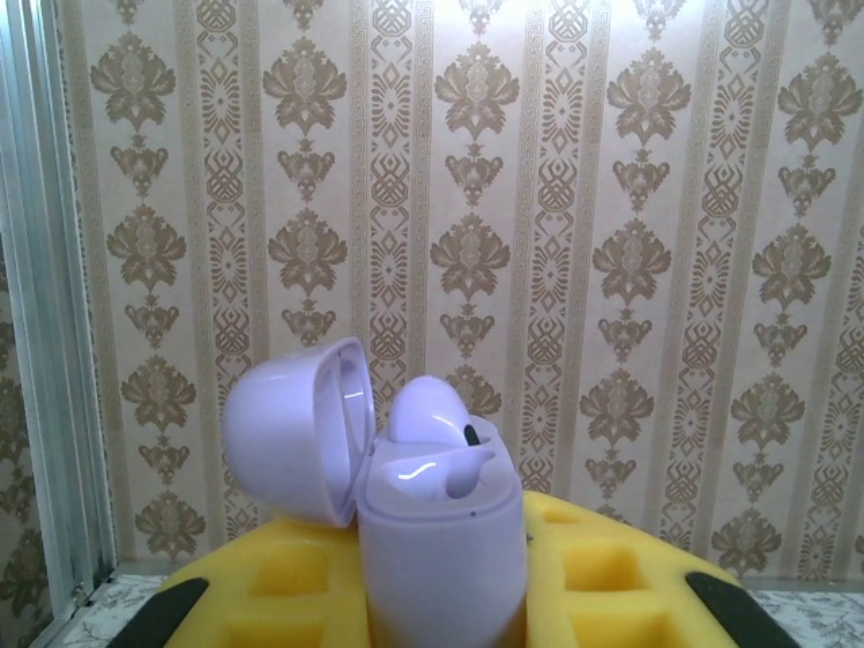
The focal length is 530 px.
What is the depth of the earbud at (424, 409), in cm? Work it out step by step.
Physical size: about 1.2 cm
Endpoints: (391, 407), (467, 412)
Size in the image = sqrt((467 - 391)^2 + (412 - 407)^2) = 76 px
Depth = focal length * physical size / size in the image = 530 * 1.2 / 76 = 8.4 cm
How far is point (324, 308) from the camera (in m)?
0.470
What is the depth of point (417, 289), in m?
0.466
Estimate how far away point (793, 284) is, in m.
0.462
